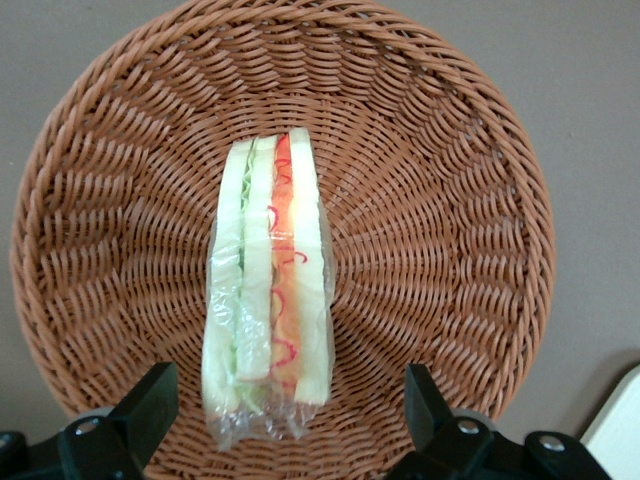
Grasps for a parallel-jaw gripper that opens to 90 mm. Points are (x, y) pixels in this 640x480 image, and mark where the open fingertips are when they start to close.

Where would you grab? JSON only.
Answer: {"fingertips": [[180, 302], [362, 292]]}

